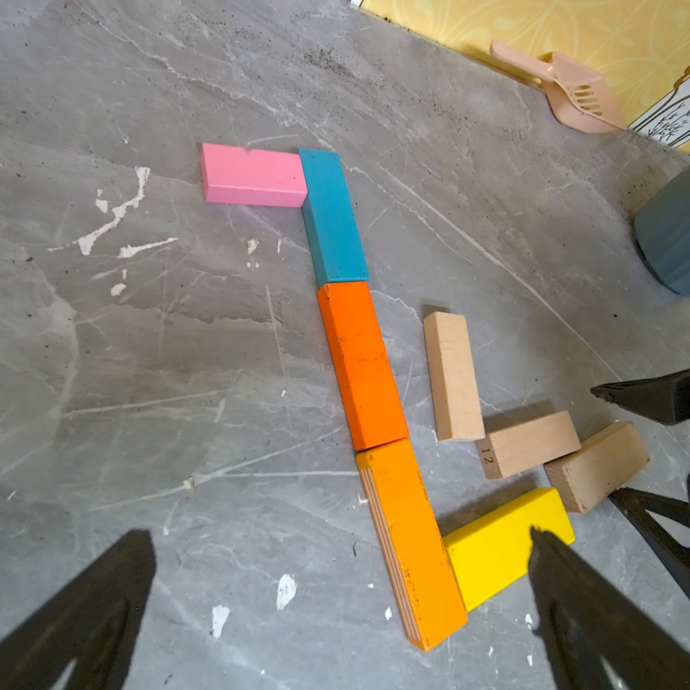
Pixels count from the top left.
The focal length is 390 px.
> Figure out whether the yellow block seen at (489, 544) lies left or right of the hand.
Right
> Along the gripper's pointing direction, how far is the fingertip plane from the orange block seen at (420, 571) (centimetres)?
5.7 centimetres
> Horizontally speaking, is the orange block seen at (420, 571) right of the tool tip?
Yes
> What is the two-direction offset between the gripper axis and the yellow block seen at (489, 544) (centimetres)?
Right by 8.3 centimetres, then down by 10.0 centimetres
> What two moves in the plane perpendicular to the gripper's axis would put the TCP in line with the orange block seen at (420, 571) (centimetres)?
Right by 4.2 centimetres, then down by 9.4 centimetres
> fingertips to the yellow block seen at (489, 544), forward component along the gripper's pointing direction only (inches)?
2.9 inches
